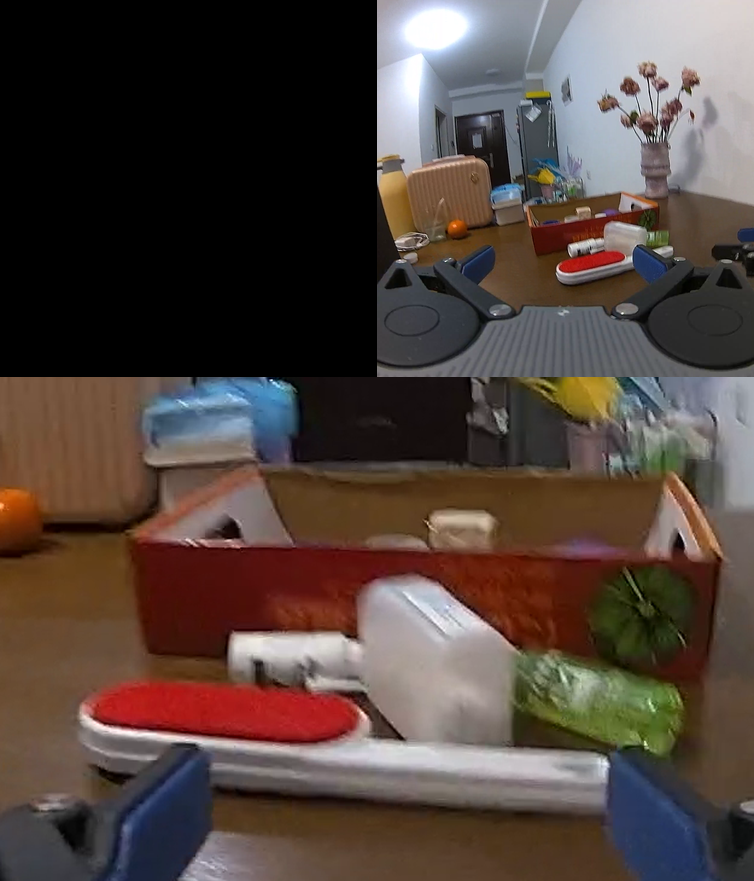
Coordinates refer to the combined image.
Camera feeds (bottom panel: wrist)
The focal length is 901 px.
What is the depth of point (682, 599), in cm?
45.0
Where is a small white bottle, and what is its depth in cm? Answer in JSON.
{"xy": [294, 654], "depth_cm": 44.4}
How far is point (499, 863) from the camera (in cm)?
31.2
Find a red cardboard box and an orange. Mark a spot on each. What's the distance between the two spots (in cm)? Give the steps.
Red cardboard box: at (247, 589), depth ≈ 48.7 cm
Orange: at (6, 519), depth ≈ 71.3 cm
Difference across the image ≈ 26.1 cm
Depth difference = 71.3 - 48.7 = 22.6 cm
Distance = √(difference across the image² + depth difference²) = √(26.1² + 22.6²) = 34.5 cm
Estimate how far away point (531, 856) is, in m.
0.316
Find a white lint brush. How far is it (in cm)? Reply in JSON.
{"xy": [286, 736], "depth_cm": 35.5}
